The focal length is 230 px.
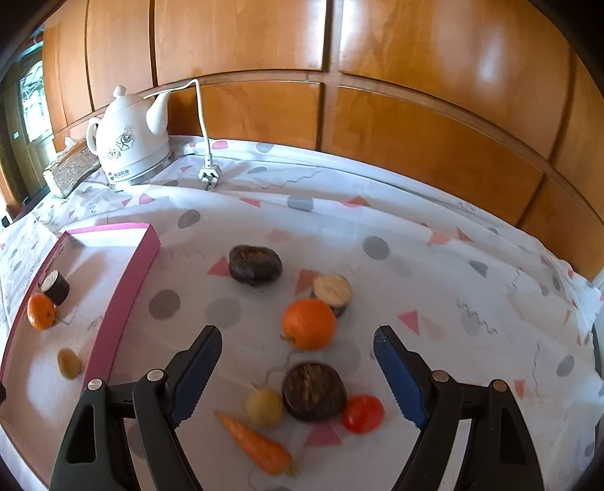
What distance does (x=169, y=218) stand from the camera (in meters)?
0.258

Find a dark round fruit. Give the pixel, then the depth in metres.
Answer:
[313,391], 0.131 metres

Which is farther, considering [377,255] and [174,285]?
[377,255]

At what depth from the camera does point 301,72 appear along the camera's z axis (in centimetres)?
26.4

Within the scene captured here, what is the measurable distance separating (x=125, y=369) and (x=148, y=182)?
0.328 meters

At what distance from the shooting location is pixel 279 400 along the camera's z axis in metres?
0.128

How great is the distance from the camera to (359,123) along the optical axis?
0.291 m

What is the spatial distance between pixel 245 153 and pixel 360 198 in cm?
21.1

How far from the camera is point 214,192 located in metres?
0.264

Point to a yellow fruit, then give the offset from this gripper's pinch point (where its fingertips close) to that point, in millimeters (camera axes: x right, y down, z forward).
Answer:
(264, 407), offset (-21, 52, -7)

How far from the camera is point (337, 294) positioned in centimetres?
18.1

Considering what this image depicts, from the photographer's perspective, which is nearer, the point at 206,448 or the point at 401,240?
the point at 206,448

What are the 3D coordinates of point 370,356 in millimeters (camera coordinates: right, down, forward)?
(59, 74, 170)

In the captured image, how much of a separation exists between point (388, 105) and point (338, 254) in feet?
0.765

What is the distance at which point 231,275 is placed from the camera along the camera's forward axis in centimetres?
19.4

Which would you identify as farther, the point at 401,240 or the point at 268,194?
the point at 268,194

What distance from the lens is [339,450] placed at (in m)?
0.119

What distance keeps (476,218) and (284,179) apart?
1.027 ft

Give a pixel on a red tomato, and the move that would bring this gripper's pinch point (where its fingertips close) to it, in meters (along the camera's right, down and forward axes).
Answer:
(362, 413), offset (0.041, 0.059, -0.008)

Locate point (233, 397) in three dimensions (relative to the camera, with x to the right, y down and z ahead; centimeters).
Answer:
(-4.5, 9.5, 14.1)

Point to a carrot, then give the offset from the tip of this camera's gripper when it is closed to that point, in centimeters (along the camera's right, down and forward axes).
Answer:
(256,442), offset (-2.6, 7.4, -1.8)
